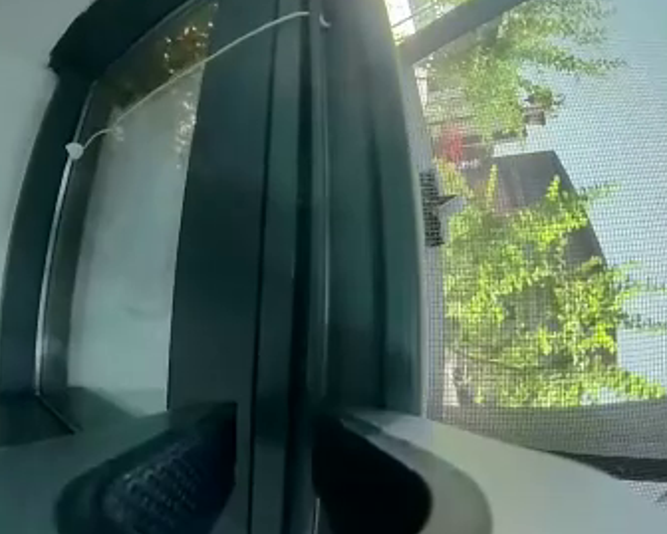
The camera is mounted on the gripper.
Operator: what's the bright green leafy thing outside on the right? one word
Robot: tree
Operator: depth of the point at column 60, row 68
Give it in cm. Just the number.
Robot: 41.4
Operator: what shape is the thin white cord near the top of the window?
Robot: it's a long, gently curving line.
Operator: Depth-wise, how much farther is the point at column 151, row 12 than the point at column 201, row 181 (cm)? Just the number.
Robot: 24.2
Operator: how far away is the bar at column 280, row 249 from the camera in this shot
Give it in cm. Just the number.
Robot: 12.3
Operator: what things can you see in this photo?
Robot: there's a dark window frame with glass, a white cord, a mesh screen, green leaves outside and two gripper fingers.
